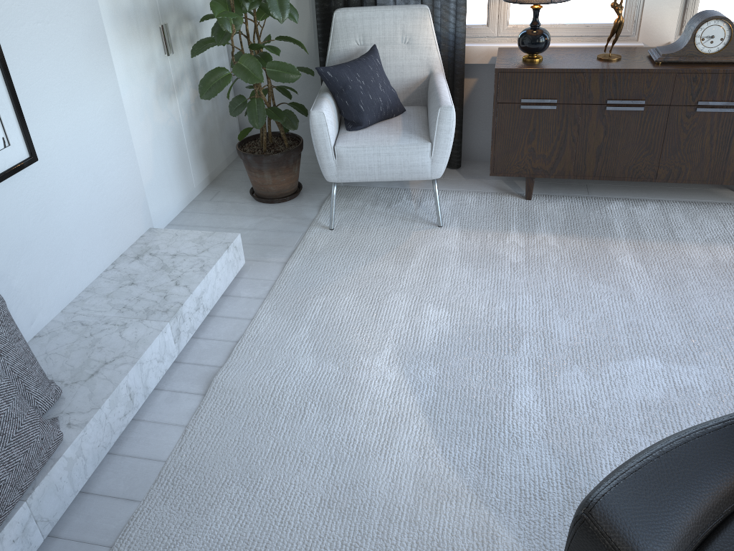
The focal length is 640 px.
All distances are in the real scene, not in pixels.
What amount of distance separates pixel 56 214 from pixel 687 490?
1857 millimetres

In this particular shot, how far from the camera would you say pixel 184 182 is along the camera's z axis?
2996 mm

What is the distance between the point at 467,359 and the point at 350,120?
1.21 meters

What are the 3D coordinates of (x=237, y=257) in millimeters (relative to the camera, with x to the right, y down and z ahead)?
(-498, 30, 2446)

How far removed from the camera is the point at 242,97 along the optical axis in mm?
2844

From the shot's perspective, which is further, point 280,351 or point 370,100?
point 370,100

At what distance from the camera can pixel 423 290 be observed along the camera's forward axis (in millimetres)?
2308

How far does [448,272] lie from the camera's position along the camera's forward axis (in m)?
2.41

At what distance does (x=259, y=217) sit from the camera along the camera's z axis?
9.56 ft

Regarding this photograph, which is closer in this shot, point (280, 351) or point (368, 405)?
point (368, 405)

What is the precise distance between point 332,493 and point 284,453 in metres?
0.19

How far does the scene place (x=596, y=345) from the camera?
1990 millimetres

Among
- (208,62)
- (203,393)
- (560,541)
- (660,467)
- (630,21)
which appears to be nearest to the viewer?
(660,467)

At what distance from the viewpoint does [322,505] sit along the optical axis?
1534mm

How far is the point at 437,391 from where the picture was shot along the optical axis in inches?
73.0

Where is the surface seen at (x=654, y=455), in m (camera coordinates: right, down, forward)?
(0.49, 0.35, 1.07)

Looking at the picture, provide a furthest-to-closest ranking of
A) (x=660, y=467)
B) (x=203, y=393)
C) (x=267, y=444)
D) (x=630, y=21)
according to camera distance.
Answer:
(x=630, y=21) > (x=203, y=393) > (x=267, y=444) > (x=660, y=467)

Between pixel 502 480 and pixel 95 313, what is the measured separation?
4.39ft

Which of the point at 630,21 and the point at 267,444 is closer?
the point at 267,444

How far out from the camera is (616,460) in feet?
5.25

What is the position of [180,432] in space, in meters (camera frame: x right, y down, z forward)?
(-0.52, 0.51, 1.77)

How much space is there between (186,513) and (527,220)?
1.82 m

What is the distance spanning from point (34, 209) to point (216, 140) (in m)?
1.47
